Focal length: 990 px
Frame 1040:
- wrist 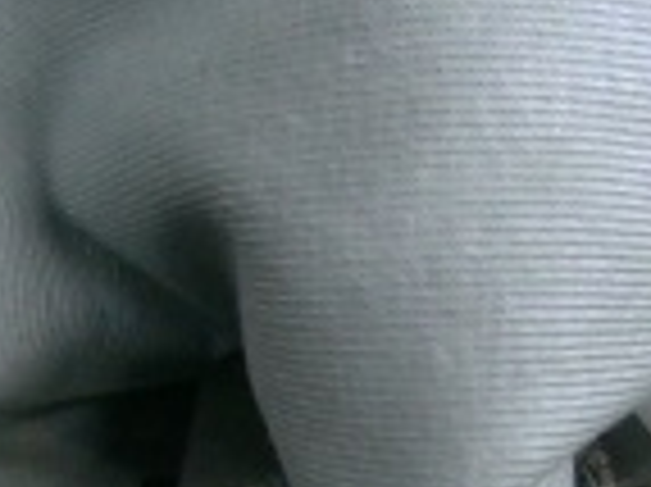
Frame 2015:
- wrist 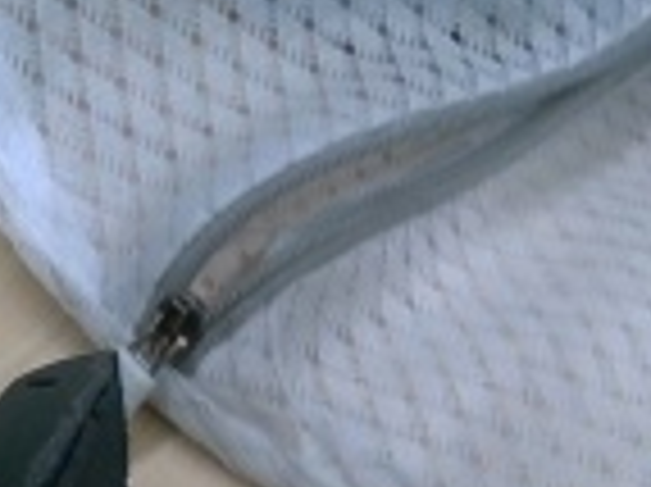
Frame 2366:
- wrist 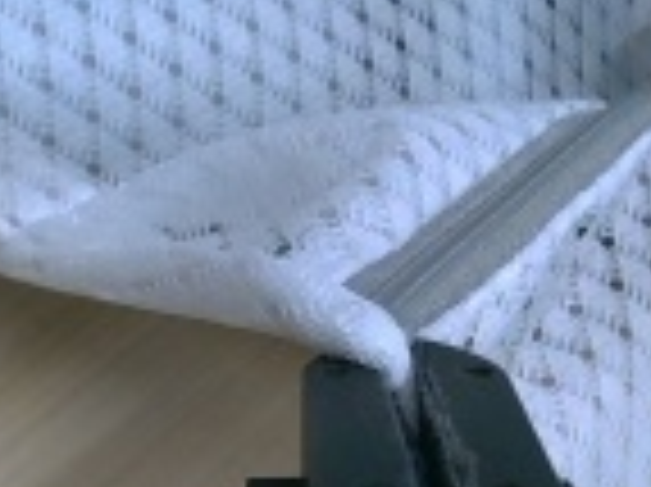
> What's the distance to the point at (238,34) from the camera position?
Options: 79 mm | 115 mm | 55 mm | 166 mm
166 mm
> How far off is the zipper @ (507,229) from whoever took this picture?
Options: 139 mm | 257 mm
139 mm
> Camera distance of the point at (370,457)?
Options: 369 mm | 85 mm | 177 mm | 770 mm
85 mm
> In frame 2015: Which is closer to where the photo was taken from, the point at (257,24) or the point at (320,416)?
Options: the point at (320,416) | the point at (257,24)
the point at (320,416)
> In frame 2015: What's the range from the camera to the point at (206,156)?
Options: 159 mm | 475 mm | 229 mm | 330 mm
159 mm
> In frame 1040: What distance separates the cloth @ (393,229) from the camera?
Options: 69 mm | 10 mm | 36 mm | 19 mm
69 mm
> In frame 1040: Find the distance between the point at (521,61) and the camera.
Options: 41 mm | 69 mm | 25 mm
69 mm
